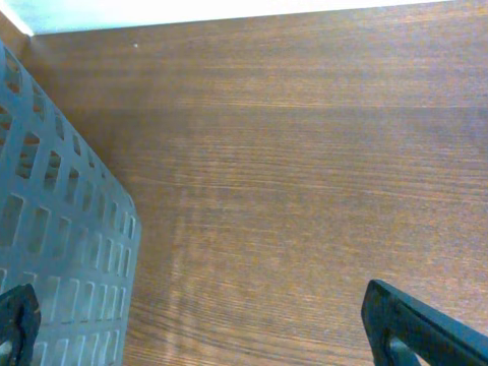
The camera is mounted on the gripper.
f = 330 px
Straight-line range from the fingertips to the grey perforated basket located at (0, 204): 11.1 centimeters.
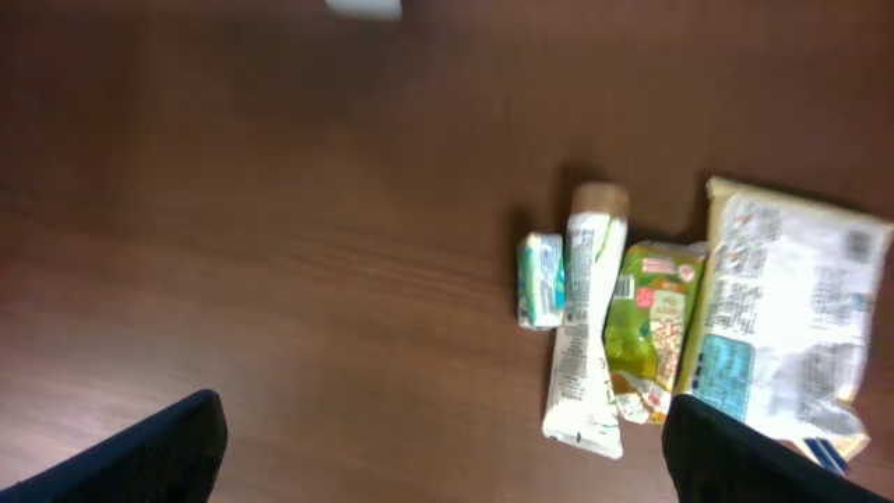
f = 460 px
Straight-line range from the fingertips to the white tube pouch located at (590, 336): 28.5 centimeters.
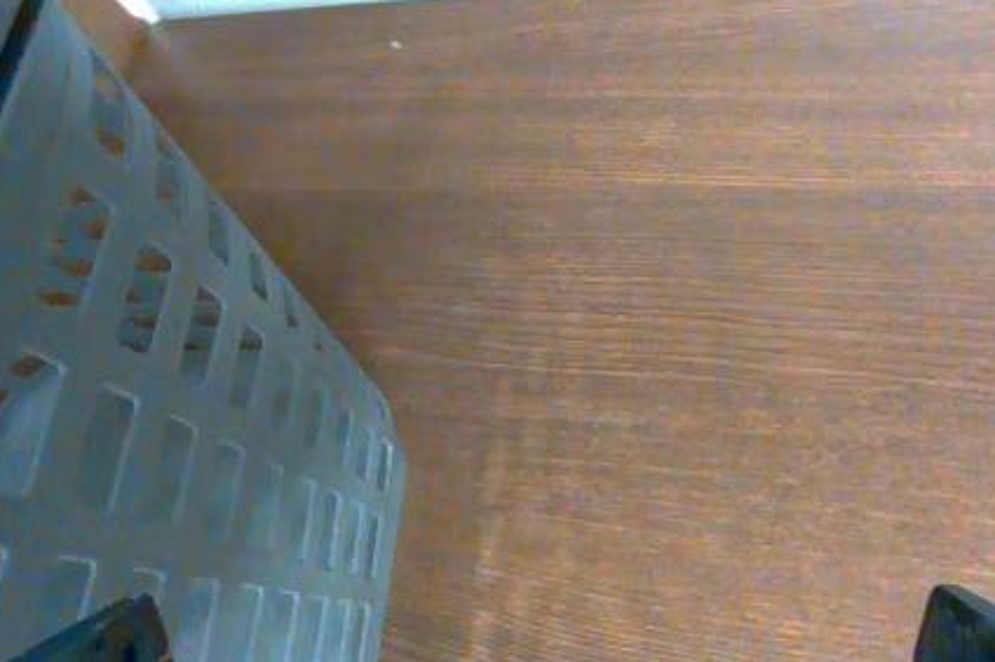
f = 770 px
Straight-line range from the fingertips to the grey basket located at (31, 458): 10.6 centimeters.
